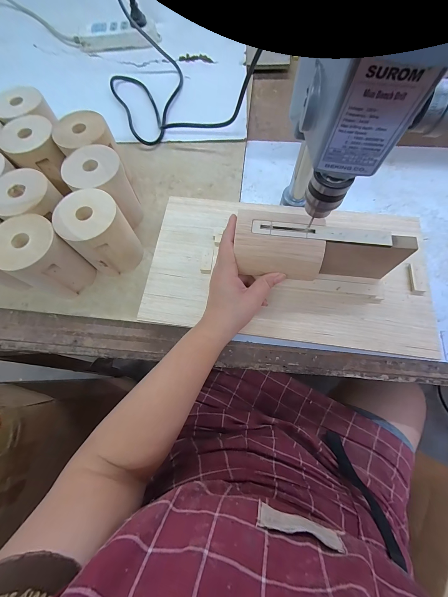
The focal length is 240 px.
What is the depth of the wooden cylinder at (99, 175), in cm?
37.2
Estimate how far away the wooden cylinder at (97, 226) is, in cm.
34.6
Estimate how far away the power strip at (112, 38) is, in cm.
54.3
